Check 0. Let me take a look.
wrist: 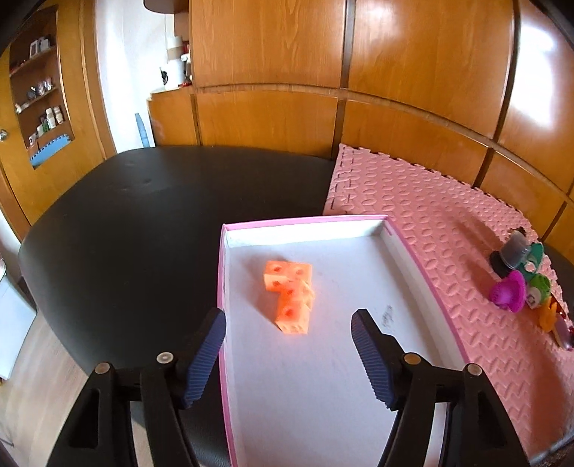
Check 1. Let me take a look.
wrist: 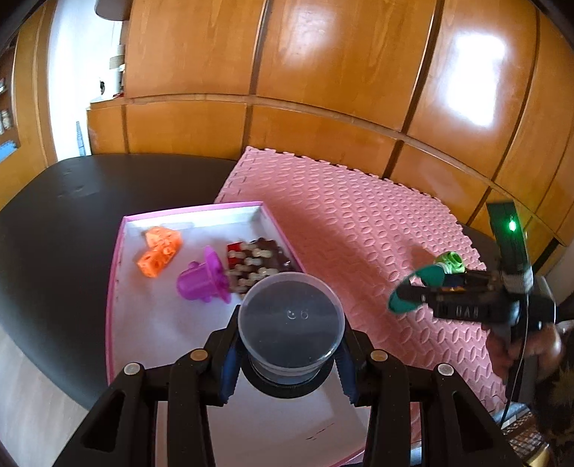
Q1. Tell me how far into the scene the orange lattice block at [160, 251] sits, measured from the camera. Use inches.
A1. 8.9 in

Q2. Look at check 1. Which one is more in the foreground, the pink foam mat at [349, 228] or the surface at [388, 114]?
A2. the pink foam mat at [349, 228]

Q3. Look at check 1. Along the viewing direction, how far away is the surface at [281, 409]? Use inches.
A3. 5.9 in

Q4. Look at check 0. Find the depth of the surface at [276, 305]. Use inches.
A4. 7.6 in

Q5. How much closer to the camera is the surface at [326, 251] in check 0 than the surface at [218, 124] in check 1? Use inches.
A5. 10.6 in

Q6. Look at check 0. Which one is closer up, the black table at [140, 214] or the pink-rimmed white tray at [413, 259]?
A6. the pink-rimmed white tray

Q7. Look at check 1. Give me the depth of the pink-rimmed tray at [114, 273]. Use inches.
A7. 7.1 in

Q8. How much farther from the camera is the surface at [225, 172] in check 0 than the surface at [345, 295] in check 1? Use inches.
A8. 7.3 in

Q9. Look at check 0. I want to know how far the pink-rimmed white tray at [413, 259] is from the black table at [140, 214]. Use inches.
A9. 16.6 in

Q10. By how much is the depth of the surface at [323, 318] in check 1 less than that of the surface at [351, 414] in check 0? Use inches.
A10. 1.6 in

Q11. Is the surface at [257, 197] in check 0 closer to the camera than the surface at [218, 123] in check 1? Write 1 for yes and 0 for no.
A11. 1

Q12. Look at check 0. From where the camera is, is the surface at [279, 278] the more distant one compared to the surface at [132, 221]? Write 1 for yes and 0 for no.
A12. 0

